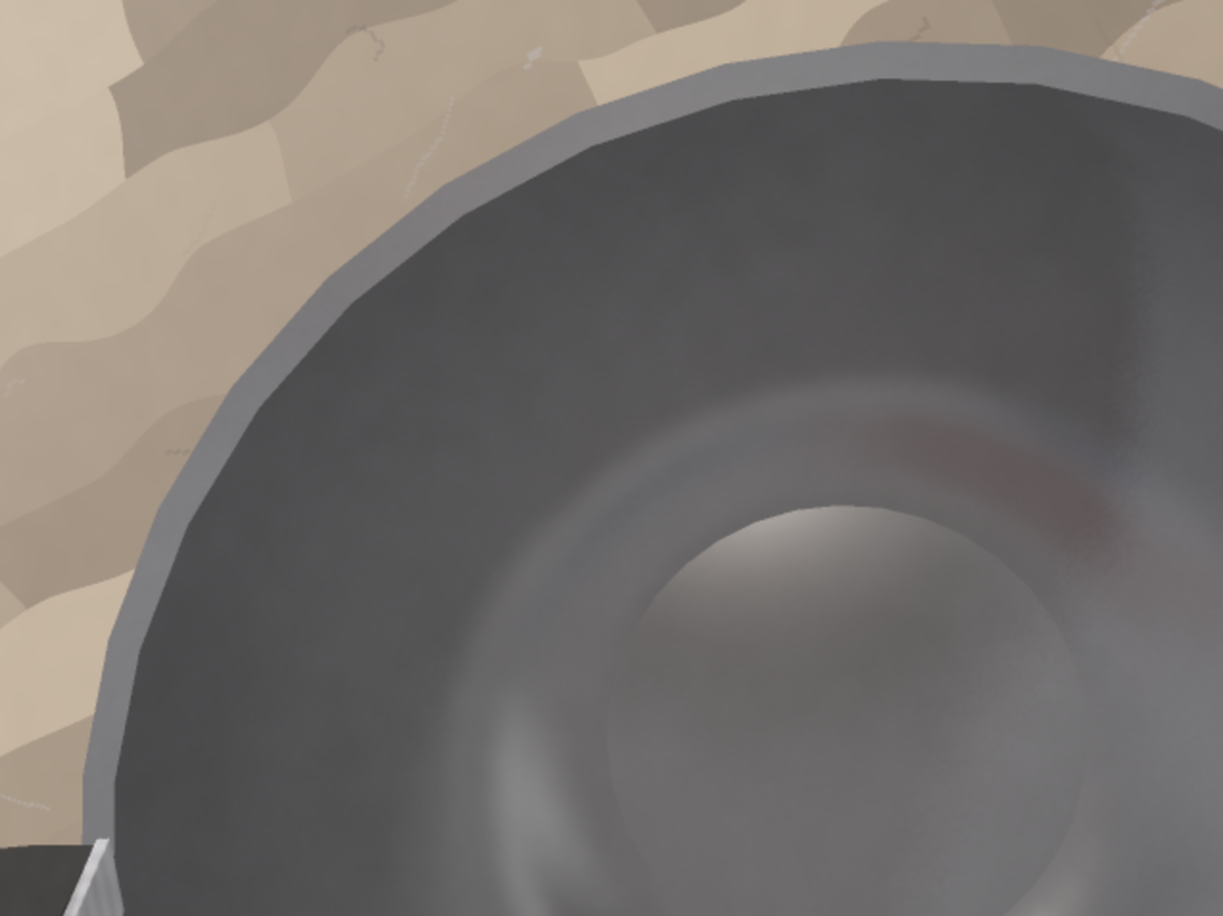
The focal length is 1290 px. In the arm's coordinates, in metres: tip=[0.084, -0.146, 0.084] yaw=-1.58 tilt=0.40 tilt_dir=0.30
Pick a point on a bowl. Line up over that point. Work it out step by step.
Bowl: pixel (807, 523)
Where the gripper would land: (707, 626)
Error right in the image ~ 0.012 m
Error up in the image ~ 0.013 m
Image right, in the arm's axes = (cos(yaw), sin(yaw)) = (cos(-1.58), sin(-1.58)) = (-0.009, -1.000)
Image up, in the arm's axes = (-sin(yaw), cos(yaw)) = (1.000, -0.009)
Move = error right * image right + error up * image up = 0.012 * (-0.009, -1.000) + 0.013 * (1.000, -0.009) = (0.013, -0.012) m
Target = tip + move = (0.084, -0.146) + (0.013, -0.012) = (0.097, -0.158) m
Distance to move = sqrt(0.013**2 + (-0.012)**2) = 0.018 m
Lined up already (within 0.02 m)? 0.018 < 0.02, so yes
